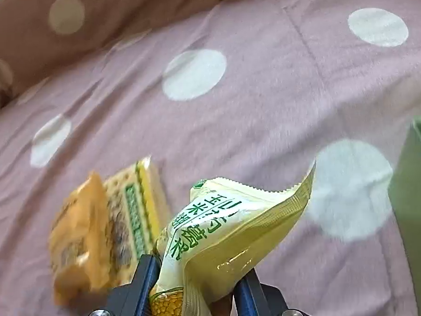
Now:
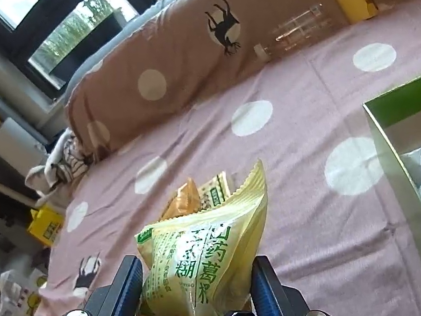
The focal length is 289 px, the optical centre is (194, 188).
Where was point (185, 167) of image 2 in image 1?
[93, 136]
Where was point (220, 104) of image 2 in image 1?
[150, 47]
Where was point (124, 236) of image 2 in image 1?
[16, 229]
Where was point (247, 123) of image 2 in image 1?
[186, 82]
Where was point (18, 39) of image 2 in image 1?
out of view
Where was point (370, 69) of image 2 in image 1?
[373, 41]
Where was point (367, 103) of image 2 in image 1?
[416, 123]
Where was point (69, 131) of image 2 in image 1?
out of view
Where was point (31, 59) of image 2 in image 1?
out of view
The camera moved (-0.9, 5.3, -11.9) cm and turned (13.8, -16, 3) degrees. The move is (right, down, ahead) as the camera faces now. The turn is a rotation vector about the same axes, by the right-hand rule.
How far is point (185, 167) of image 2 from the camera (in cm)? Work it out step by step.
In image 1: (93, 136)
Lens distortion: too large to triangulate
Estimated depth ≈ 43.3 cm
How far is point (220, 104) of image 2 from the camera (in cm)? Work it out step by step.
In image 1: (150, 47)
Lens distortion: too large to triangulate
Estimated depth ≈ 48.1 cm
